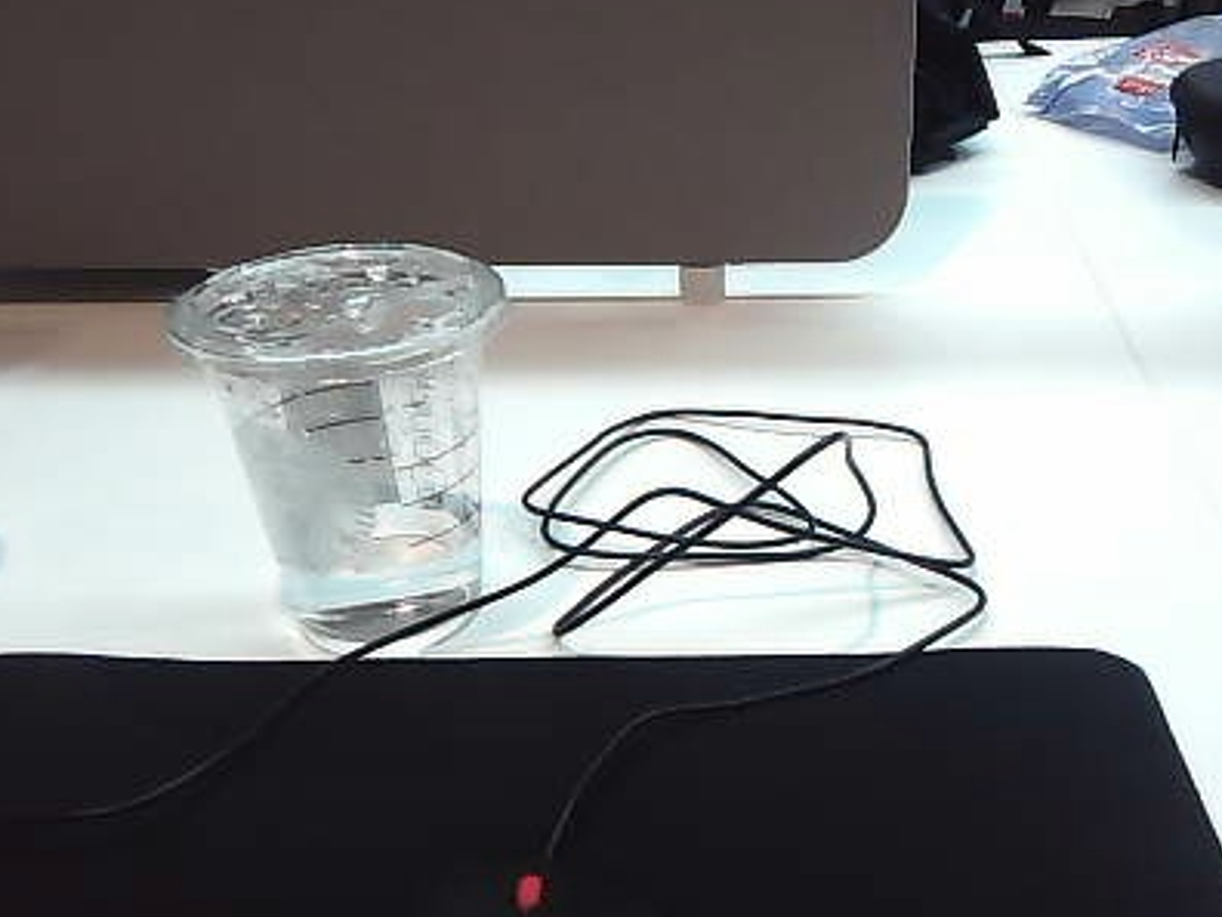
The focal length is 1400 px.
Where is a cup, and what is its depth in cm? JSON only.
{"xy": [337, 350], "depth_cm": 37.1}
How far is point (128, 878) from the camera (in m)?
0.34
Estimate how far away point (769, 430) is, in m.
0.56
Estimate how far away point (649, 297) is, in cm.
71.7
